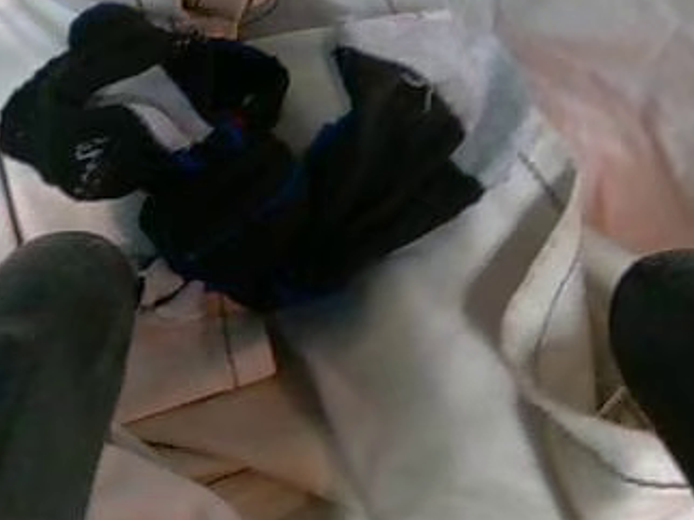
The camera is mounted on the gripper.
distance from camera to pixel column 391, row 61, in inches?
9.8 inches
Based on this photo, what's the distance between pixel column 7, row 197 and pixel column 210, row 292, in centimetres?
6.3 centimetres
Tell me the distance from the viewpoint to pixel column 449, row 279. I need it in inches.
9.5 inches
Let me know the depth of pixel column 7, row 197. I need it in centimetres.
24.3 centimetres
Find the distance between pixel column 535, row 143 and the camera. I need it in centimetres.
25.4 centimetres
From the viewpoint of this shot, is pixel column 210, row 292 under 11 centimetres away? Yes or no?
no
